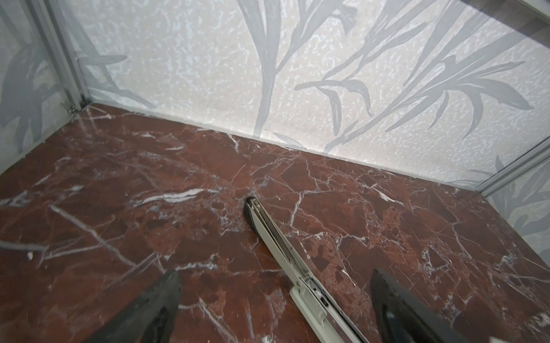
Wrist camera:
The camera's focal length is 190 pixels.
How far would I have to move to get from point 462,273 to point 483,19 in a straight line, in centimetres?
46.4 centimetres
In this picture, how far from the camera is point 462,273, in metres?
0.385 metres
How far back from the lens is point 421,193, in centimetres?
53.2 centimetres
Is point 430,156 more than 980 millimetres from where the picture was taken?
no
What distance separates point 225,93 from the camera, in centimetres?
44.1 centimetres
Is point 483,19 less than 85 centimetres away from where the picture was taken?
yes
